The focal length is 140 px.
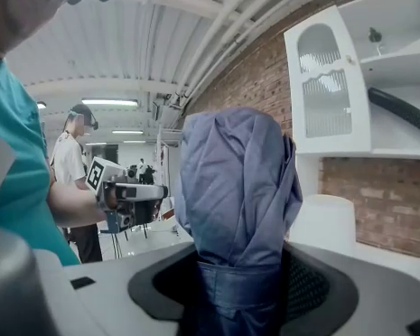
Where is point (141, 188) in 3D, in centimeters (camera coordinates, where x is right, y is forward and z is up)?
(-12.3, 23.6, -3.4)

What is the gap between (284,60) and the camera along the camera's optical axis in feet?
2.653

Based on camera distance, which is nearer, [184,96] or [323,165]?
[323,165]

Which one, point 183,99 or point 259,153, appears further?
point 183,99

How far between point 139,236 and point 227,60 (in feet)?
10.174

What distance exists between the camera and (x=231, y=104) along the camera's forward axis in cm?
151.5

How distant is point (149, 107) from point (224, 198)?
4552 mm

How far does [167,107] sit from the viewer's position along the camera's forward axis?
3.252 m

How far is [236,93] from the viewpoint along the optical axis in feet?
4.688

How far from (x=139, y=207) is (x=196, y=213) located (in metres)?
0.237

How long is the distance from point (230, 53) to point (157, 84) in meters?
1.834

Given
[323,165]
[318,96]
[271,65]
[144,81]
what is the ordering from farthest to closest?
[144,81] → [271,65] → [323,165] → [318,96]

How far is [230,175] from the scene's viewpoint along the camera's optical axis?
0.086 metres

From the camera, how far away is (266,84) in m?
1.001

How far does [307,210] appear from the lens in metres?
0.288

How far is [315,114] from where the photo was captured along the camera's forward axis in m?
0.400

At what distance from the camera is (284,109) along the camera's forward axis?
2.835 feet

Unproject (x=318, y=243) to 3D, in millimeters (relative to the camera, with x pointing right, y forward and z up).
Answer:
(254, 233, -183)

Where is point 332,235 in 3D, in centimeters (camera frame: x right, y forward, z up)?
(28.0, 21.4, -15.8)

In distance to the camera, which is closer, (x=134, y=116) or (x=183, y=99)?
(x=183, y=99)

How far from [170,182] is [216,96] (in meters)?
1.537

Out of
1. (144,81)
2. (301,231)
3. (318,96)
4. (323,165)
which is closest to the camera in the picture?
(301,231)

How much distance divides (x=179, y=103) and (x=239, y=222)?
321.0 cm
